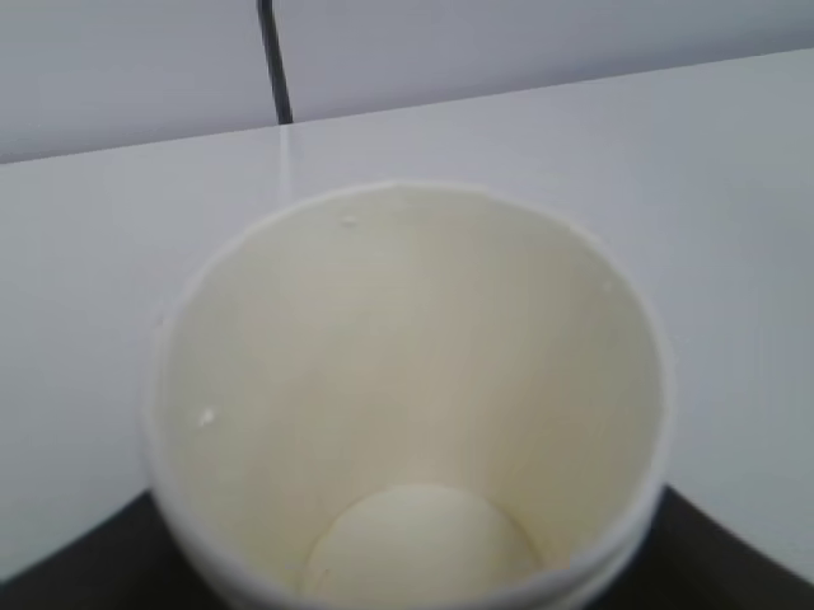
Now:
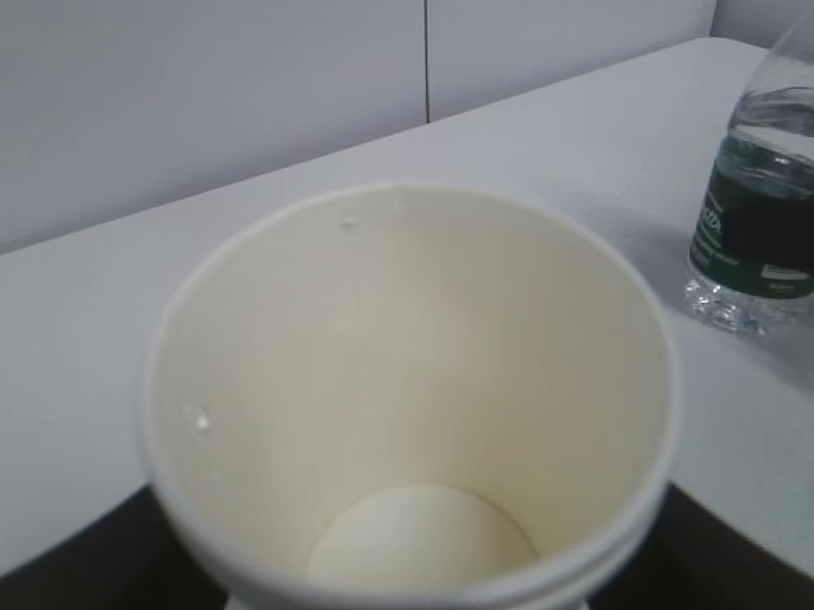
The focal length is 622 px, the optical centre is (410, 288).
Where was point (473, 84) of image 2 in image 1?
out of view
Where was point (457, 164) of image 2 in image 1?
out of view
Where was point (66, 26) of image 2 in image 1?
out of view
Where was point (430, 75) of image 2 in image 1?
out of view
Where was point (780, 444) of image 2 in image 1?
out of view
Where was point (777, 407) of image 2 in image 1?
out of view
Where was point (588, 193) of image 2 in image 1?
out of view
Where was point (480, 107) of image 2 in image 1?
out of view
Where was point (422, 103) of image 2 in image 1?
out of view
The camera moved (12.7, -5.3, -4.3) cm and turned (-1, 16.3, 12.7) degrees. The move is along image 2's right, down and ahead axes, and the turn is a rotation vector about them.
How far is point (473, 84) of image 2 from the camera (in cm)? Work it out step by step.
Same point in image 1: out of view, so can't triangulate
Depth ≈ 53.7 cm
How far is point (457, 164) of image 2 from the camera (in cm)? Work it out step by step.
Same point in image 1: out of view, so can't triangulate
Depth ≈ 44.4 cm
